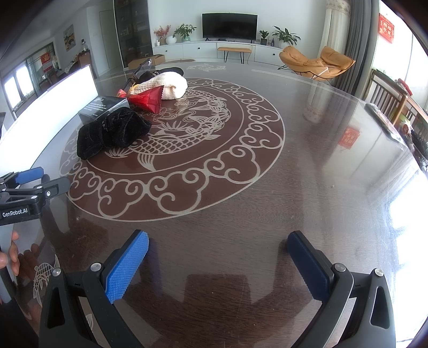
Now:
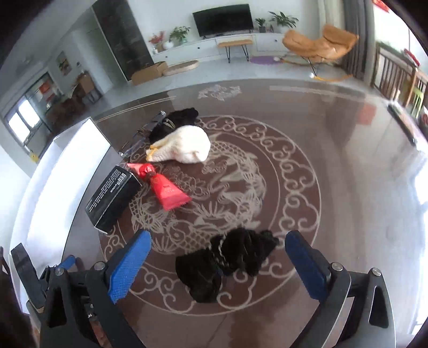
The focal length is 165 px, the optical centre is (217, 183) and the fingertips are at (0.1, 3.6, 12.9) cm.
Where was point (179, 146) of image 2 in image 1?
[160, 80]
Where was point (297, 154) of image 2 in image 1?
[264, 103]
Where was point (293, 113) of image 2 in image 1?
[267, 84]
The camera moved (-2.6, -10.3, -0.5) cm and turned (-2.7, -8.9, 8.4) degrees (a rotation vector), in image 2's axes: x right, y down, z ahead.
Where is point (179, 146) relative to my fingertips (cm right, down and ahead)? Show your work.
Same point in image 1: (160, 80)
Lens distortion: too large to triangulate
Depth by eye ≈ 20.8 cm
Right of the camera ≈ -4.9 cm
Down from the camera ≈ -4.8 cm
From the fingertips = (right, down, depth) − fingertips = (-4.9, -4.8, 20.8) − (0.1, 3.6, 12.9) = (-5.0, -8.4, 7.9) cm
Is that point where the fingertips would close? no
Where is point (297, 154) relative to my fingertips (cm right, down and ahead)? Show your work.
Same point in image 1: (264, 103)
Lens distortion: too large to triangulate
Depth by eye ≈ 20.9 cm
Right of the camera ≈ 11.3 cm
Down from the camera ≈ -4.1 cm
From the fingertips = (right, down, depth) − fingertips = (11.3, -4.1, 20.9) − (0.1, 3.6, 12.9) = (11.2, -7.7, 8.0) cm
Is that point where the fingertips would close? no
